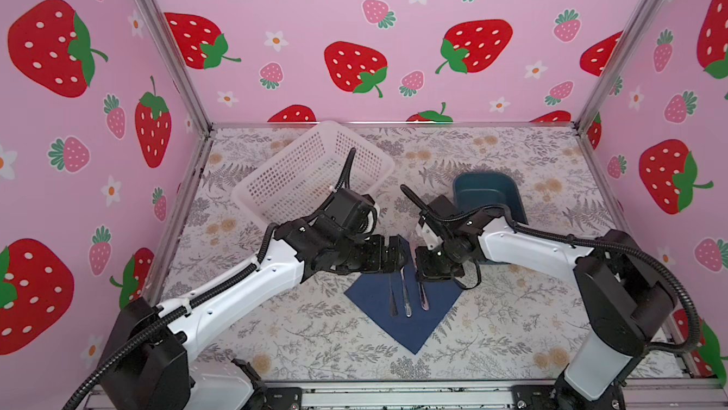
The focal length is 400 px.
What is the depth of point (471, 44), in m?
1.07
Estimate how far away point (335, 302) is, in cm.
89.1
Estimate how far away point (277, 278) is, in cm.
52.7
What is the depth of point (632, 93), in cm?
104.8
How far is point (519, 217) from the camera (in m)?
0.96
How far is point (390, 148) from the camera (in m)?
1.19
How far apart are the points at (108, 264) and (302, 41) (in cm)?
69.1
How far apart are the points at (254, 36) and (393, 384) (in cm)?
89.3
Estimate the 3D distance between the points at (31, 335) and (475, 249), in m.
0.74
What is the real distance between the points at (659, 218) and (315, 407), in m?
0.88
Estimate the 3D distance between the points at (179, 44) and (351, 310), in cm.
82.1
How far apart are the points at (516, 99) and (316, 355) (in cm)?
90.5
